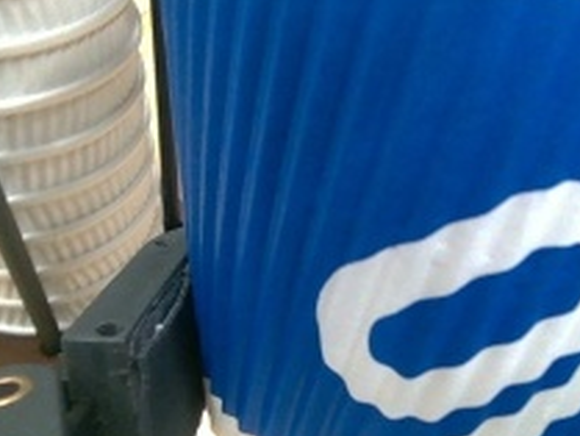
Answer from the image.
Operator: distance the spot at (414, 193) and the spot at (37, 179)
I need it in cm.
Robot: 13.7 cm
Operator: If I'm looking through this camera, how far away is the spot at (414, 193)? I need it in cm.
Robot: 5.0 cm
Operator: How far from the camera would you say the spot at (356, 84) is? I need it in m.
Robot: 0.048 m
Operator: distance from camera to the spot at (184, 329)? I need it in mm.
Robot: 82 mm
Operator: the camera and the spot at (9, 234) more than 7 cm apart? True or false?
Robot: True
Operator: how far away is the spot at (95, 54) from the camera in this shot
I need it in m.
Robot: 0.155 m
